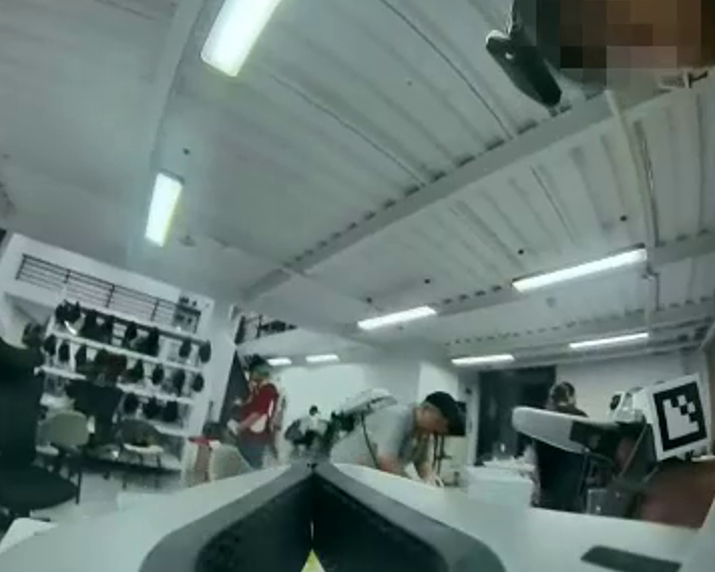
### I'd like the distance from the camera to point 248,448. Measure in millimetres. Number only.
2801

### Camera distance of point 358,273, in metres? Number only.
3.640

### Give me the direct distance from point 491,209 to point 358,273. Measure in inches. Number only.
65.9

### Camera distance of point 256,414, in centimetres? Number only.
296.2

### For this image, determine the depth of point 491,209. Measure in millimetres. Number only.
2488

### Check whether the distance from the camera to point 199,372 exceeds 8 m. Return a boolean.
False

